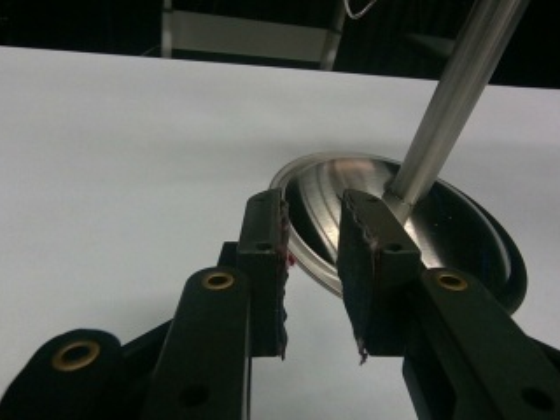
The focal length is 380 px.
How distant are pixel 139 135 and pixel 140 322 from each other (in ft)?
0.47

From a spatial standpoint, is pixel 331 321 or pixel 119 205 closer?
pixel 331 321

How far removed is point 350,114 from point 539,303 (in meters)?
0.21

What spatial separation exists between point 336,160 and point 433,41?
158.5 cm

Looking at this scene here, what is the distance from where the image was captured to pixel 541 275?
0.21m

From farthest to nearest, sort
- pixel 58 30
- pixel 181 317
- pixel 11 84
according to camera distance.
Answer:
pixel 58 30, pixel 11 84, pixel 181 317

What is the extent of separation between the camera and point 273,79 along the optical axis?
14.93 inches

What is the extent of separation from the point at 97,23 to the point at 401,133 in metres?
1.47

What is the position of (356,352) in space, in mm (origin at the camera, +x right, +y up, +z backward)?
(30, -56, -149)

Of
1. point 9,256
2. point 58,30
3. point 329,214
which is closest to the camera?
point 9,256

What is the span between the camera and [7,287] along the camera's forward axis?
5.56 inches

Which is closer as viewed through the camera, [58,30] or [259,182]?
[259,182]

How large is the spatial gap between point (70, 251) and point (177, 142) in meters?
0.11

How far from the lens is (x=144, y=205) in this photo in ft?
0.63

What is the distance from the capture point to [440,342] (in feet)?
0.20

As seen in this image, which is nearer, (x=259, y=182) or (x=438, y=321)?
(x=438, y=321)

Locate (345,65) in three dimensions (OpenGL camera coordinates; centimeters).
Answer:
(35.5, 78.1, -205.7)

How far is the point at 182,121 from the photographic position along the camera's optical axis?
0.27m

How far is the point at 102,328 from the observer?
0.448ft

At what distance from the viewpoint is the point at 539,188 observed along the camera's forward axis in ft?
0.98

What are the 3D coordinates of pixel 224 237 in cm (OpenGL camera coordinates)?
(-2.7, -1.3, -18.7)

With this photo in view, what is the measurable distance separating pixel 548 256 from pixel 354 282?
200mm

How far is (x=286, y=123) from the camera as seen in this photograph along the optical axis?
0.30 metres
